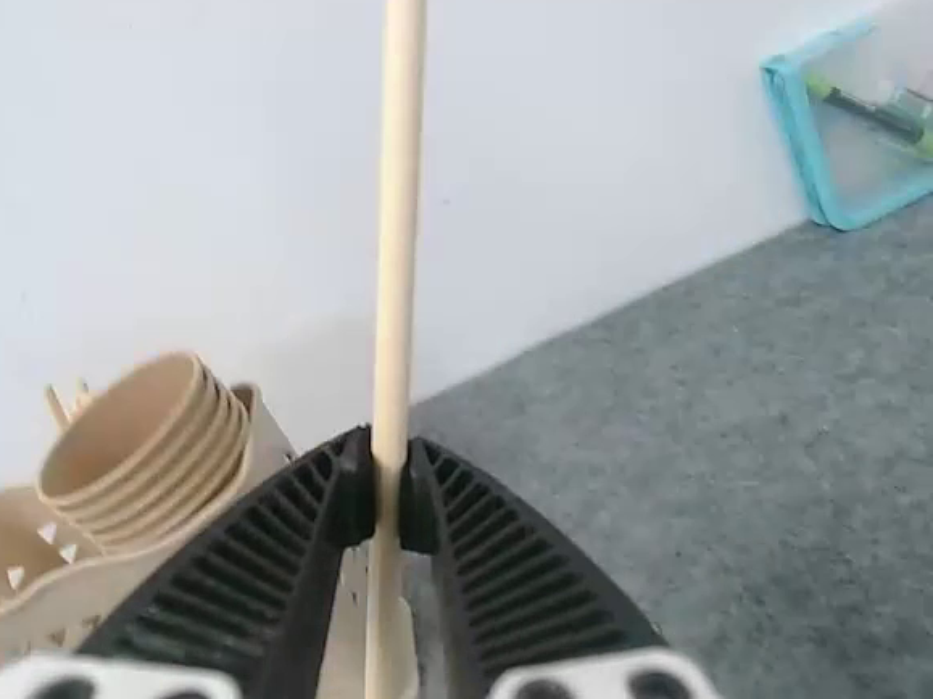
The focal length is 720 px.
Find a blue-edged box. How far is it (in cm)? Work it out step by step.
Location: (853, 119)
Edge pixels: (845, 24), (907, 204)
Size in the image = sqrt((907 - 845)**2 + (204 - 24)**2) = 190 px
Physical size ~ 11.5 cm
Distance from the camera = focal length * physical size / size in the image = 720 * 11.5 / 190 = 43.6 cm
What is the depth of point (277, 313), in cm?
47.6
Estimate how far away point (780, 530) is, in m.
0.324
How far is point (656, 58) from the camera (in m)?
0.436
